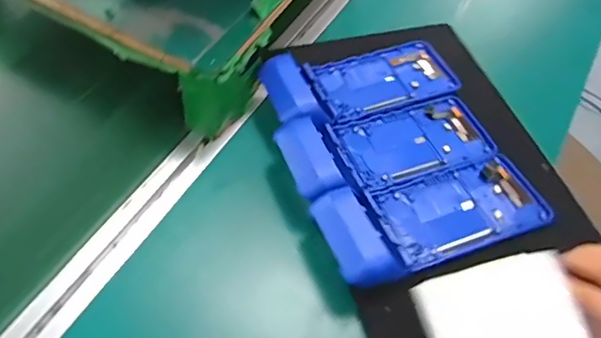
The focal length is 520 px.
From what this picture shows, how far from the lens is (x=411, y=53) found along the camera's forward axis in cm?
63.9

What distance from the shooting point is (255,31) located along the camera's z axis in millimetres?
495

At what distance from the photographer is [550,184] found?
556 mm

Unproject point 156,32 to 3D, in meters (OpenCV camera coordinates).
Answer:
(-0.141, -0.134, 0.483)

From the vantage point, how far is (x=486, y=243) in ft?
1.64

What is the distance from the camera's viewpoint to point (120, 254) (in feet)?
1.60

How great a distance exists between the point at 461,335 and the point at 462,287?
2.4 centimetres

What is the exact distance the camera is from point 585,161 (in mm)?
877

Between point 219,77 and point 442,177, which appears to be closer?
point 219,77

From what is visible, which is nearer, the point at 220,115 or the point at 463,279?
the point at 463,279

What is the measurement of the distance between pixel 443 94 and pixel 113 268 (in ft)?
1.31

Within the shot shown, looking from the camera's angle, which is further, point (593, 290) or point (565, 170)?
point (565, 170)

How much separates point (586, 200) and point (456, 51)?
378mm

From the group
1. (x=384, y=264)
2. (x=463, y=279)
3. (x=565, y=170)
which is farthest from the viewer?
(x=565, y=170)

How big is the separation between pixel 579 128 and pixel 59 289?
1.73 m

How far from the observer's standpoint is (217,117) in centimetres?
51.6

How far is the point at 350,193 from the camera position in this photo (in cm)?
46.2

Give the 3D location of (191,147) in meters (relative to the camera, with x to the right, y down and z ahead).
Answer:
(-0.119, -0.024, 0.548)

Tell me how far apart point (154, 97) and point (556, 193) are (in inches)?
19.92

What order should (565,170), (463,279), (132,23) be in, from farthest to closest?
(565,170), (132,23), (463,279)

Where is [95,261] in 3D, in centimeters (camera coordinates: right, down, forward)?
(-19.5, 8.8, 47.9)

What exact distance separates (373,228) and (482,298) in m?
0.16

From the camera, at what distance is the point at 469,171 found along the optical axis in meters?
0.55
